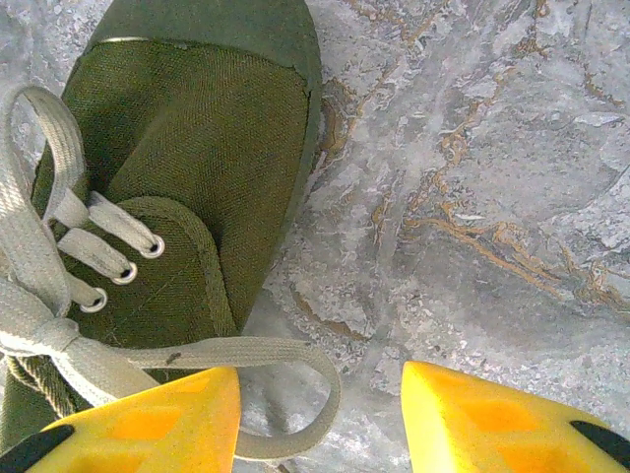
How much more depth does the spot at (x=590, y=79) have than the spot at (x=25, y=216)?
(A) 15.0 centimetres
(B) 9.9 centimetres
(C) 6.6 centimetres
(D) 4.4 centimetres
D
The spot at (x=409, y=164): less than 8 centimetres from camera?
(A) Yes
(B) No
B
i need the depth for the spot at (x=79, y=106)
(A) 13.3 centimetres
(B) 24.7 centimetres
A
Along the viewing direction, how far away is the spot at (x=223, y=151)?
(A) 7.0 centimetres
(B) 12.8 centimetres
(C) 23.2 centimetres
(D) 42.1 centimetres
B
Please report the distance between the lens and the spot at (x=243, y=189).
(A) 55.5 centimetres
(B) 13.0 centimetres
(C) 34.2 centimetres
(D) 21.0 centimetres
B
Work out how far the spot at (x=350, y=285) is from the camera's viewpoint.
(A) 16.0 centimetres
(B) 4.0 centimetres
(C) 2.0 centimetres
(D) 8.1 centimetres
A
What's the length of the vector from the spot at (x=79, y=106) to the spot at (x=243, y=189)?
(A) 6.6 centimetres
(B) 13.0 centimetres
A
